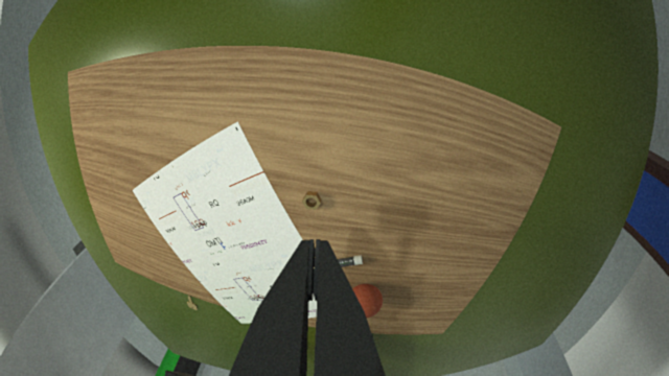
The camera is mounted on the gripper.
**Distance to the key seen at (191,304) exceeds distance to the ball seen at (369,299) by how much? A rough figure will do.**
Behind the ball seen at (369,299), at a greater camera distance, sits the key seen at (191,304), by 11 cm.

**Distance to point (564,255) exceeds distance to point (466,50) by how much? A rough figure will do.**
Behind point (466,50), at a greater camera distance, sits point (564,255), by 10 cm.

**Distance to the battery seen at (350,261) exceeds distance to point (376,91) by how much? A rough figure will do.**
Behind point (376,91), at a greater camera distance, sits the battery seen at (350,261), by 8 cm.

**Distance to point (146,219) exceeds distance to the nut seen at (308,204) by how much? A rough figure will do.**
Behind the nut seen at (308,204), at a greater camera distance, sits point (146,219), by 4 cm.

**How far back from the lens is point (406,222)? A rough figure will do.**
The range from the camera to point (406,222) is 25 cm.

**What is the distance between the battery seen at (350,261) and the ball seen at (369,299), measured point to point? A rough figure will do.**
The ball seen at (369,299) lies at a distance from the battery seen at (350,261) of about 5 cm.

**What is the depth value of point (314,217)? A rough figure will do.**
Measured from the camera, point (314,217) is 25 cm away.

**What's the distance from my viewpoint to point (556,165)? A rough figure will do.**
In this image, the depth of point (556,165) is roughly 20 cm.

